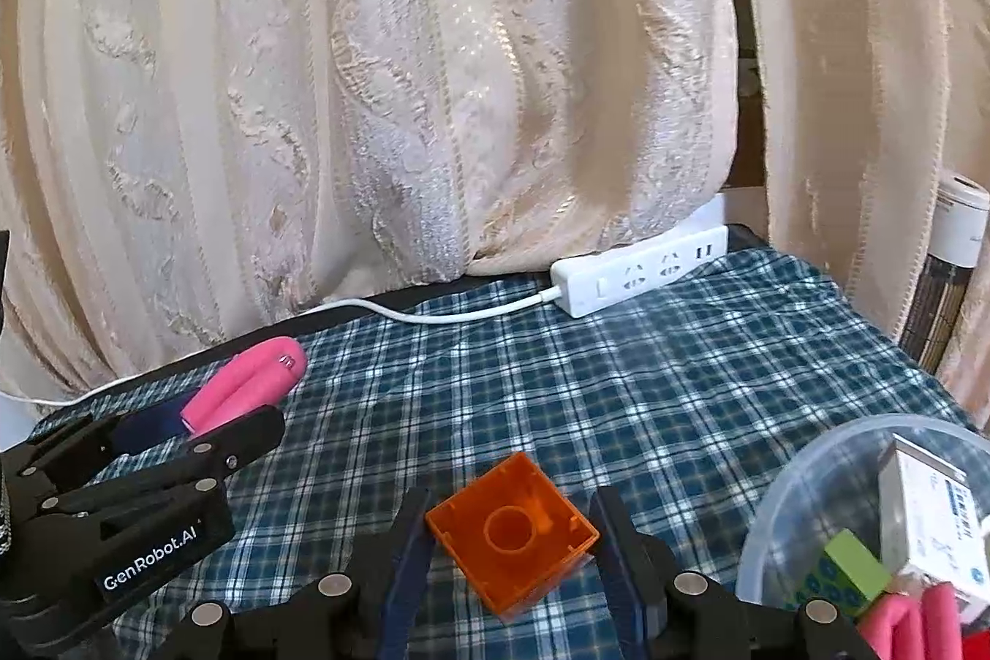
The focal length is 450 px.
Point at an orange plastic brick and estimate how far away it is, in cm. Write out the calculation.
Position in the image: (512, 531)
Edges: (462, 571), (563, 496)
Size in the image = sqrt((563 - 462)^2 + (571 - 496)^2) = 126 px
Physical size ≈ 3.0 cm
Depth = focal length * physical size / size in the image = 450 * 3.0 / 126 = 10.7 cm
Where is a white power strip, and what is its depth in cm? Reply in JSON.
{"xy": [596, 281], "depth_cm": 36.5}
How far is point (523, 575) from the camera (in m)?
0.10
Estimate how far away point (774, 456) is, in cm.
23.0
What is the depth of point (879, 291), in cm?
38.7
